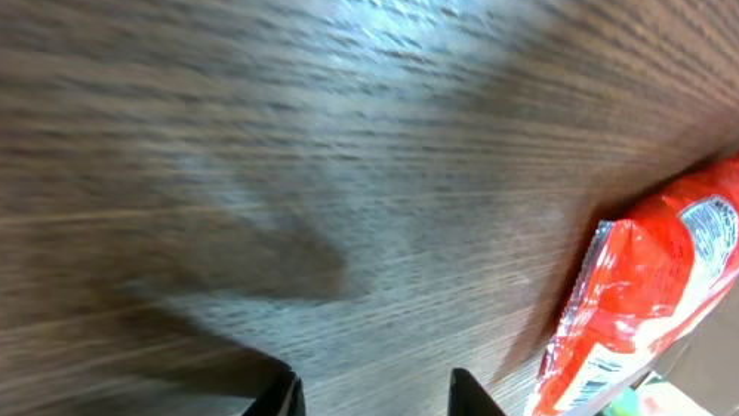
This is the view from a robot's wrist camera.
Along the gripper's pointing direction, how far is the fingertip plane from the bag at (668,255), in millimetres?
Around 62 millimetres to go.
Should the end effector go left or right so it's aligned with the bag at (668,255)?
Right, judging by the image.
